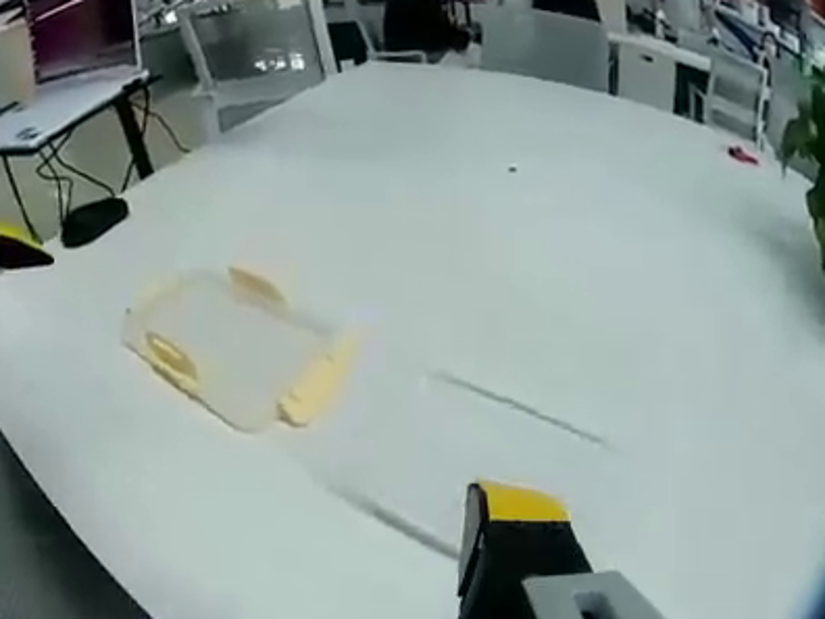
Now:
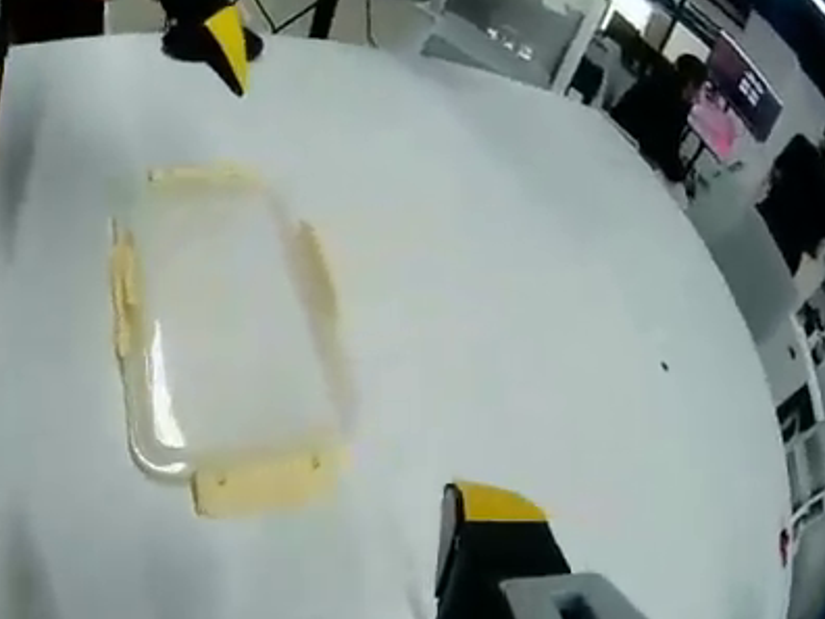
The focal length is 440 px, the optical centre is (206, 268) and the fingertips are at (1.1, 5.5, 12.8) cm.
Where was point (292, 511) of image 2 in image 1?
[343, 388]
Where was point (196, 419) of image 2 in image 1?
[254, 388]
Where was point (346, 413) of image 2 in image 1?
[324, 331]
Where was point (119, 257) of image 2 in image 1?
[147, 351]
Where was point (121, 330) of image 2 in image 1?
[181, 380]
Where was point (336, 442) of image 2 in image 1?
[330, 343]
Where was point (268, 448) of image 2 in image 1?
[302, 368]
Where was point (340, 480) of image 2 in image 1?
[351, 356]
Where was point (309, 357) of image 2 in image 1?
[285, 323]
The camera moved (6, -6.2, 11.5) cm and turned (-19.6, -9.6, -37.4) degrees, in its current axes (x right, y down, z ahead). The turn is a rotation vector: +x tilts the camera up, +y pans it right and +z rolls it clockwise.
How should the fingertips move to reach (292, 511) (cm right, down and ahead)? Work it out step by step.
Same point in image 1: (343, 388)
Lens distortion: too large to triangulate
Estimated depth ≈ 17.0 cm
Right of the camera ≈ 3.8 cm
Down from the camera ≈ 10.7 cm
Offset = (right, down, depth) - fingertips = (3.8, 10.7, 17.0) - (1.1, 5.5, 12.8) = (2.7, 5.2, 4.2) cm
Between the fingers? no
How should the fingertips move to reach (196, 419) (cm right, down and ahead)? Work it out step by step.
Same point in image 1: (254, 388)
Lens distortion: small
Corrected for the turn = (254, 388) rotated by (19.6, 9.6, 37.4) degrees = (288, 273)
Disparity in y = 273 - 419 = -146 px
Pixels from centre = 273 - 268 = 5 px
Depth = (focal length × move down - pixels from centre × move ahead) / disparity = (440 × (-6.2) - 5 × 11.5) / (-146) = (-2728 - 57.5) / (-146) = -2785.5 / (-146) = 19.1 cm
Right of the camera ≈ -0.4 cm
Down from the camera ≈ 6.9 cm
Offset = (right, down, depth) - fingertips = (-0.4, 6.9, 19.1) - (1.1, 5.5, 12.8) = (-1.5, 1.4, 6.3) cm
Between the fingers? no
